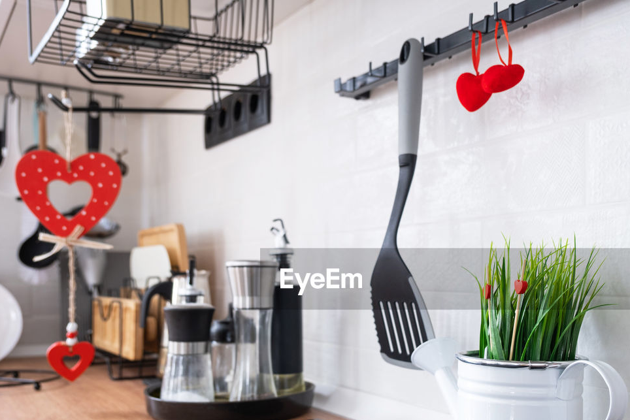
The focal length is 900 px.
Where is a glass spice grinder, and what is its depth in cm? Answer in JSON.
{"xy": [253, 328], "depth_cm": 121.4}
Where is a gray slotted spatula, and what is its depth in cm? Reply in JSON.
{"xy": [389, 264], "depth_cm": 107.2}
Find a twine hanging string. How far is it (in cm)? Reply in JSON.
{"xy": [74, 236], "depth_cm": 128.3}
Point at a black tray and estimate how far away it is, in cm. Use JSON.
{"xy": [229, 410], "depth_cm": 118.2}
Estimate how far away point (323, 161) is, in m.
1.334
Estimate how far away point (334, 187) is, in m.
1.306
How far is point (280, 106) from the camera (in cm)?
144.6
